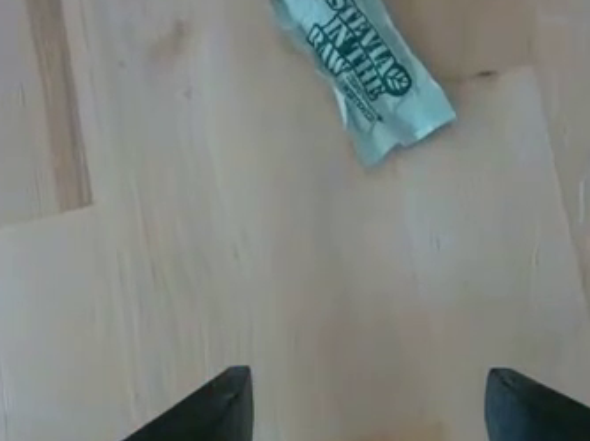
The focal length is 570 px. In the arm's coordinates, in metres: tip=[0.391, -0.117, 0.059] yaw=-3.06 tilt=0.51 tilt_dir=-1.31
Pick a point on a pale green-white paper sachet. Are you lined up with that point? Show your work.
Pale green-white paper sachet: at (332, 16)
Going straight down, the gripper lands at: (373, 389)
Gap right in the image ≈ -0.010 m
Gap up in the image ≈ 0.099 m
Image right, in the arm's axes = (cos(yaw), sin(yaw)) = (cos(-3.06), sin(-3.06)) = (-0.997, -0.082)
Image up, in the arm's axes = (-sin(yaw), cos(yaw)) = (0.082, -0.997)
Move = gap right * image right + gap up * image up = -0.010 * (-0.997, -0.082) + 0.099 * (0.082, -0.997) = (0.018, -0.098) m
Target = tip + move = (0.391, -0.117) + (0.018, -0.098) = (0.409, -0.215) m
Distance to move = sqrt(0.018^2 + (-0.098)^2) = 0.100 m
Lined up (within 0.02 m)? 0.100 >= 0.02, so no
